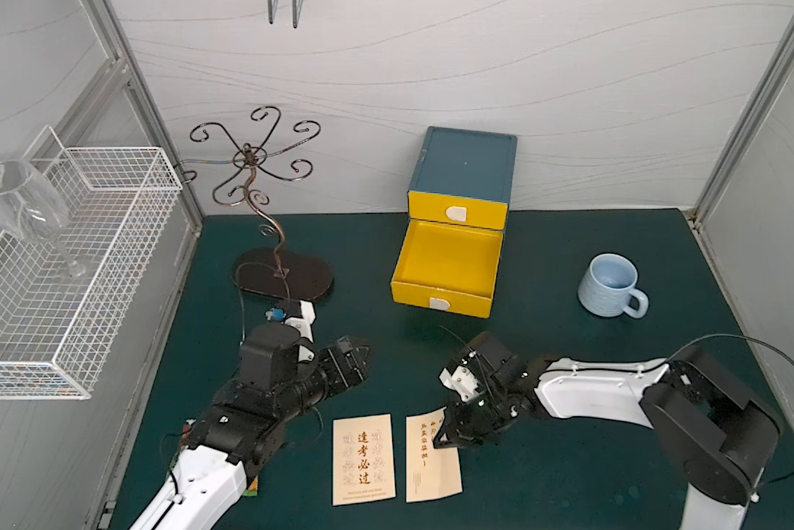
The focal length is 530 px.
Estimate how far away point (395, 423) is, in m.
0.92
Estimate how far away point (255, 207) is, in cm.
97.5
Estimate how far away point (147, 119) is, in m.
1.02
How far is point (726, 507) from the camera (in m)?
0.51
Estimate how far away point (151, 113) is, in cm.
102.1
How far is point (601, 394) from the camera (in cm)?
58.4
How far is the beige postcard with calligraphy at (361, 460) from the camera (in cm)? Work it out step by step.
True span ≈ 9.8 cm
Opposite edges: (331, 462), (391, 457)
Apparent span = √((391 - 331)² + (462 - 457)²) = 60 px
Distance from the camera = focal length × true span / apparent span = 530 × 9.8 / 60 = 86.6 cm
